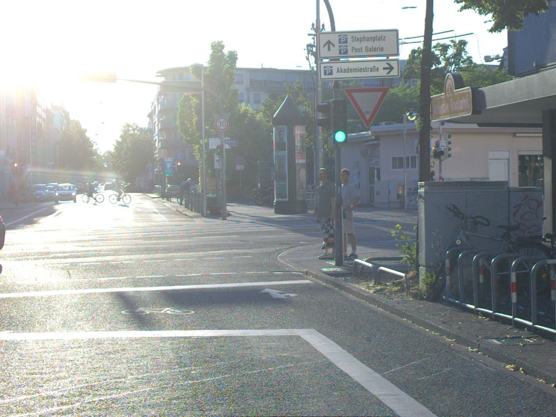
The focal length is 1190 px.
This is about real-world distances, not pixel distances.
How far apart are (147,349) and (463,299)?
5.01 m

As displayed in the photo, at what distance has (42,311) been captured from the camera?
581 inches

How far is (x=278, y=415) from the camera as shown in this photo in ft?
26.6

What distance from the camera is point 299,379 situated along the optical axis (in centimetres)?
956

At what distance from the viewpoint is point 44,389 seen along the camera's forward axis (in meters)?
9.06

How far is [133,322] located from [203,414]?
18.0 feet

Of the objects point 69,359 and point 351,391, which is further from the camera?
point 69,359

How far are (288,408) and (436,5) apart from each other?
977cm

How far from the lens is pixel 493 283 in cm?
1442

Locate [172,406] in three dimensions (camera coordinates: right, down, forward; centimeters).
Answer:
(-74, 137, 832)

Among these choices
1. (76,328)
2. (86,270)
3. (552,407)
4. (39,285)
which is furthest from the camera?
(86,270)

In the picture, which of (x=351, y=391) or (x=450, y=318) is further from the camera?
(x=450, y=318)

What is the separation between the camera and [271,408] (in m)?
8.25

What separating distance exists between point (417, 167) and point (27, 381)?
4870 centimetres

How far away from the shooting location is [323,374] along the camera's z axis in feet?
32.1

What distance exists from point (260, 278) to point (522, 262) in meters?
7.58

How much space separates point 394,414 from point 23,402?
2616 millimetres

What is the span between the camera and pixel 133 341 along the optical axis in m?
11.8

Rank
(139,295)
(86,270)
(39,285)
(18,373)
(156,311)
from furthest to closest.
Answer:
(86,270), (39,285), (139,295), (156,311), (18,373)

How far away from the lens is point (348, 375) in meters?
9.87

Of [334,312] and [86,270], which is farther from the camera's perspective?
[86,270]

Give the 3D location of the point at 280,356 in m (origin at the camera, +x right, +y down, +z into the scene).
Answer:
(0.03, 1.34, 10.87)

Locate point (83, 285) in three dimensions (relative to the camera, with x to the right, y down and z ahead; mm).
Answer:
(-2974, 1168, 18261)
